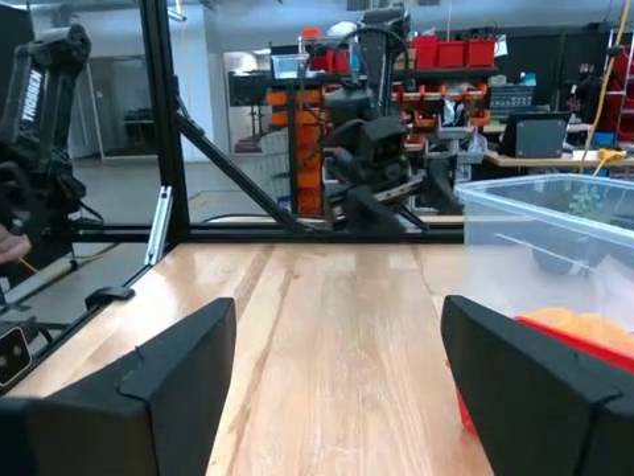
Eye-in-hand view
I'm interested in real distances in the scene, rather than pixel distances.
est. distance the spot at (115, 56) to the spot at (110, 337): 16 ft
depth reading for the spot at (437, 147): 7 ft
far object the spot at (610, 229) vs the spot at (20, 296): the spot at (20, 296)
distance camera to the spot at (419, 90): 7 ft
lens-to-spot at (115, 56) distance: 14 ft
farther one between the spot at (431, 251) and the spot at (110, 337): the spot at (431, 251)
